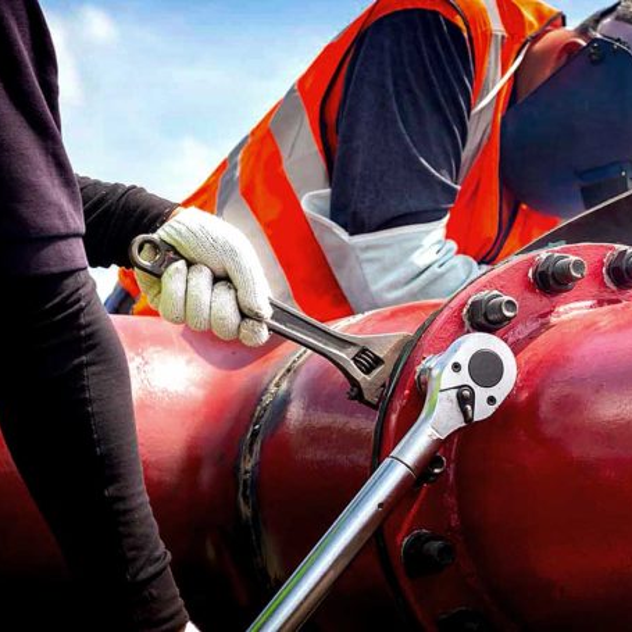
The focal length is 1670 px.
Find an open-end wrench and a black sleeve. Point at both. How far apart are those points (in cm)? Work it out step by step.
Open-end wrench: at (306, 332), depth: about 149.0 cm
Black sleeve: at (402, 122), depth: about 231.1 cm
Difference in the image plane: about 28.8 cm
Depth difference = 231.1 - 149.0 = 82.1 cm
Distance = sqrt(difference in the image plane^2 + depth difference^2) = sqrt(28.8^2 + 82.1^2) = 87.0 cm
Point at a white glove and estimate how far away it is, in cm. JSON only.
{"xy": [211, 279], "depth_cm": 145.7}
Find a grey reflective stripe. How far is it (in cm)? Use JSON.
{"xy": [249, 225], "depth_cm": 238.5}
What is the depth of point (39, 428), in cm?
125.0
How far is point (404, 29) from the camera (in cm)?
232.2
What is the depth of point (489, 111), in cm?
247.2
